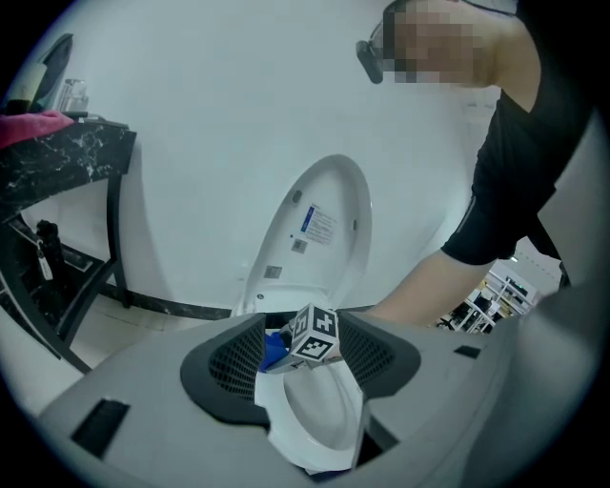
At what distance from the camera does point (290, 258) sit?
0.45 meters

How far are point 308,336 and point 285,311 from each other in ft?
0.79

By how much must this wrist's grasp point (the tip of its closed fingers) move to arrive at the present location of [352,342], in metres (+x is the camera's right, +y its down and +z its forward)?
(0.028, 0.024, -0.015)

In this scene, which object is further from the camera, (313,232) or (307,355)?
(313,232)

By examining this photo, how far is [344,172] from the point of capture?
43.3cm

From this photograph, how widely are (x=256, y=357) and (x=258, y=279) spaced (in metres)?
0.33

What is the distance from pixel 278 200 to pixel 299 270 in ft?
0.78

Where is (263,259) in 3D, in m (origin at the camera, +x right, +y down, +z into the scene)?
(-0.120, 0.048, 0.396)

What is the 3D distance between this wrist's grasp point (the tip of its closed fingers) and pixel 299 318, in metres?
0.20

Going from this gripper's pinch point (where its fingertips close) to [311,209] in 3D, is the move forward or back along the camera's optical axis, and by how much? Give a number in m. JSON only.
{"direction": "forward", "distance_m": 0.315}

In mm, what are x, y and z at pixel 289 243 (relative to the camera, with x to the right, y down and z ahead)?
(-49, 2, 426)

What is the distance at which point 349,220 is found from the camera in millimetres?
516

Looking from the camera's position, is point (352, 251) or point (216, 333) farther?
point (352, 251)

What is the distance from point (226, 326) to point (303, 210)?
0.37m

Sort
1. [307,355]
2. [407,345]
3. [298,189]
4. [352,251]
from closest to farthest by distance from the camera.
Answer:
[407,345]
[307,355]
[298,189]
[352,251]

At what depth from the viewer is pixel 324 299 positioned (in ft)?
1.73

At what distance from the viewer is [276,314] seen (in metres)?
0.43

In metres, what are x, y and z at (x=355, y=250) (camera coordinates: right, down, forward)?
(0.195, 0.029, 0.552)

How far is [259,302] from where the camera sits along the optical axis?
41.6 cm

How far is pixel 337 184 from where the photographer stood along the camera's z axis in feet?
1.45

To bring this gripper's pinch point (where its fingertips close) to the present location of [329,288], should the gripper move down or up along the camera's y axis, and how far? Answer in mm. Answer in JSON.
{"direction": "down", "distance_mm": 130}

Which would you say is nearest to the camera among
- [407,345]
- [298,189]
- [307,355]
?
[407,345]

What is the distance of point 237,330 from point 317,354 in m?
0.22

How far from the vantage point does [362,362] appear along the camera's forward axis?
0.08 meters

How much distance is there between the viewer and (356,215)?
1.714 feet

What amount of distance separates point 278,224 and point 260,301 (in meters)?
0.25
